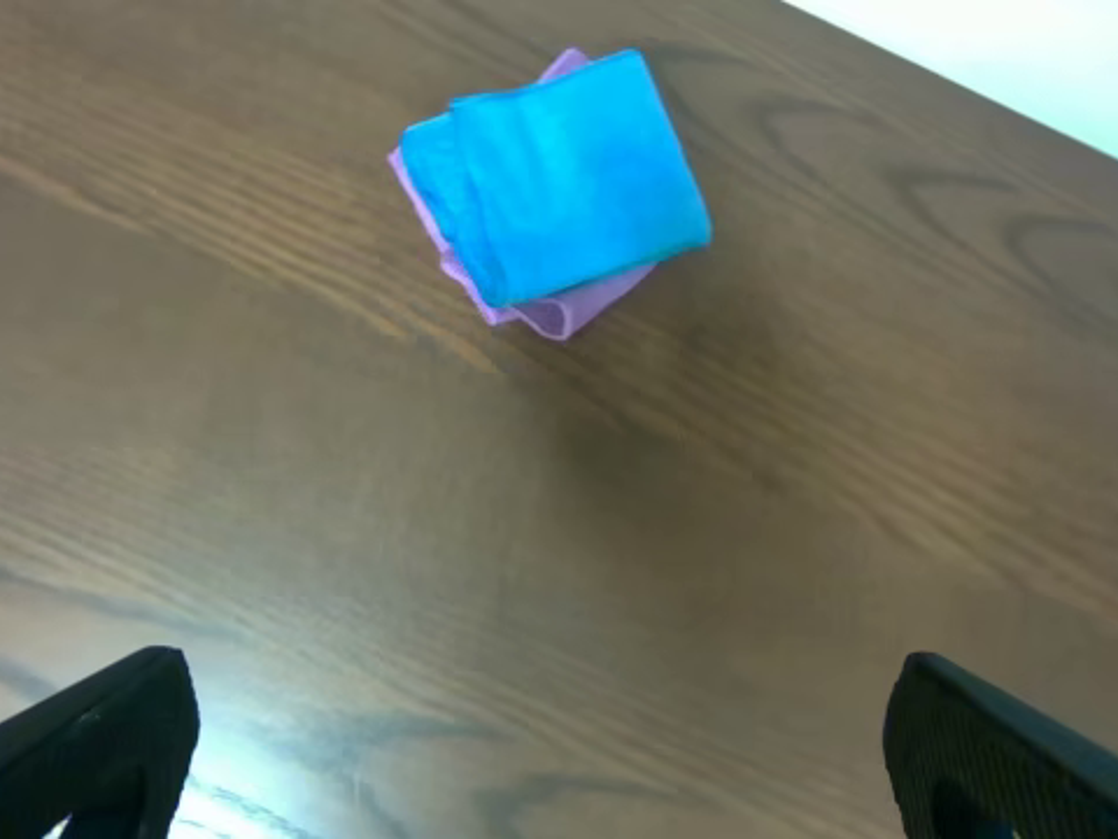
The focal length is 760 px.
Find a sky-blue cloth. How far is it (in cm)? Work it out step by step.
Position in the image: (553, 175)
Opposite edges: (436, 218), (679, 142)
Span in the image = √((679 − 436)² + (218 − 142)²) = 255 px
Actual span ≈ 14.5 cm
Depth = focal length × actual span / span in the image = 760 × 14.5 / 255 = 43.2 cm
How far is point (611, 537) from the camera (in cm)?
43.2
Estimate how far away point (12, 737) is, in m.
0.068
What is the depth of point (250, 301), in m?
0.424
